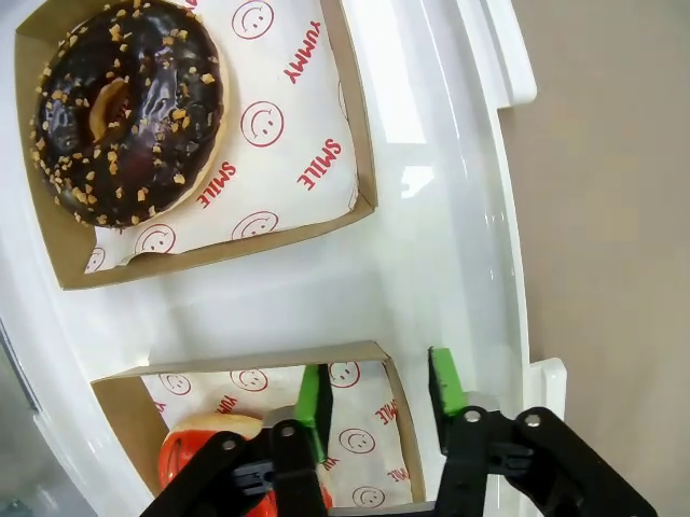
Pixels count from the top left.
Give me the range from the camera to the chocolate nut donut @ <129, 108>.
0.114 metres
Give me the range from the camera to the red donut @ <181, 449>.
0.160 metres
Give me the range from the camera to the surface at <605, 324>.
0.153 metres
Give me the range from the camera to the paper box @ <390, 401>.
0.161 metres
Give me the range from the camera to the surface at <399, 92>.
0.132 metres
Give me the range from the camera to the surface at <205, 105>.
0.118 metres
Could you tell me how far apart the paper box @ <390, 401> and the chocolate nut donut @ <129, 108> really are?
0.155 metres
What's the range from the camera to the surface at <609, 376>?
0.159 metres
